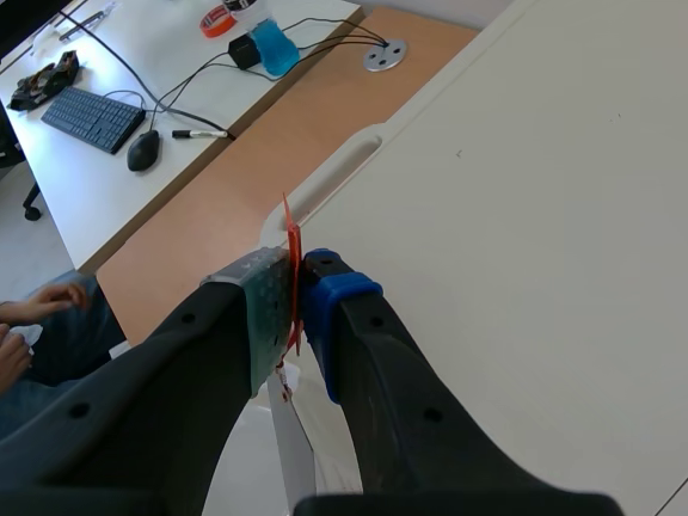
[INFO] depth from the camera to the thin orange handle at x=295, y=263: 13 cm.
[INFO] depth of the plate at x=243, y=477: 26 cm.
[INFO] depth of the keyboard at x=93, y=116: 104 cm.
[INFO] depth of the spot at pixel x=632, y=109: 28 cm.
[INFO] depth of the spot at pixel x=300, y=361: 29 cm.
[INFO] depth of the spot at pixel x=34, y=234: 233 cm.
